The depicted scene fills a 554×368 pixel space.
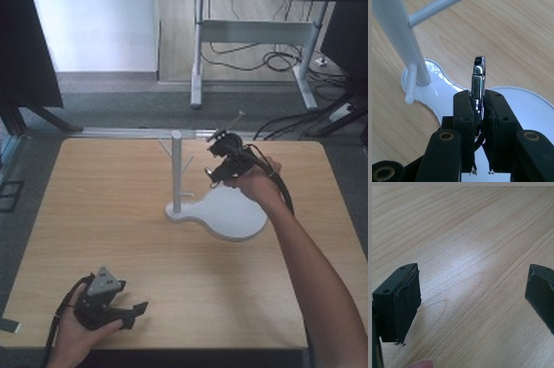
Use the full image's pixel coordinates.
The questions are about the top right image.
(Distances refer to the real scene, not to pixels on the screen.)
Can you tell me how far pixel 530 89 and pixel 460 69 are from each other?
4.00 inches

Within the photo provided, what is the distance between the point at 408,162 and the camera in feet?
0.772

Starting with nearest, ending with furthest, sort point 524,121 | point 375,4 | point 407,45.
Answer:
point 375,4
point 407,45
point 524,121

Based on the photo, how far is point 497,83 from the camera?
26.6cm

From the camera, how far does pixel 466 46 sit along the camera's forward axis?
278 millimetres

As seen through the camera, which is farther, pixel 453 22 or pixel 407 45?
pixel 453 22

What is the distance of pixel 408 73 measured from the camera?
16.6cm

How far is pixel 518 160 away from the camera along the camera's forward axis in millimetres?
72

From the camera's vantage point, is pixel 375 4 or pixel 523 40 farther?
pixel 523 40

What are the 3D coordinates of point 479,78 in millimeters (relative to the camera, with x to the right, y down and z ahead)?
(8, -6, 94)

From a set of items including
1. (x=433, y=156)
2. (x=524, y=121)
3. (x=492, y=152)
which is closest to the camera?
(x=433, y=156)

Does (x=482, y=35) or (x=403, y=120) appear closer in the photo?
(x=403, y=120)

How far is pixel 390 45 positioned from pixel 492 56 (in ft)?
0.486

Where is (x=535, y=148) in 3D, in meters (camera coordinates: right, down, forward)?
(0.025, 0.020, 0.064)

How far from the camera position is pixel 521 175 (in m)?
0.068

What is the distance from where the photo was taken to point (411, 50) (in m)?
0.155

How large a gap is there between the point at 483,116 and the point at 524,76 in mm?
192

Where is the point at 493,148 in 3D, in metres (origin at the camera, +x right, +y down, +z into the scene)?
(0.013, 0.024, 0.079)

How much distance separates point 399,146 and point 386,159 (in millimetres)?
22

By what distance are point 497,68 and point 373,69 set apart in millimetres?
175

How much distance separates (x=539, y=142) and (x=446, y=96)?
185 millimetres

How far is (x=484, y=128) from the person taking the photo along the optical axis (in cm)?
9.3

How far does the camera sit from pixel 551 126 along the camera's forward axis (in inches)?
9.46
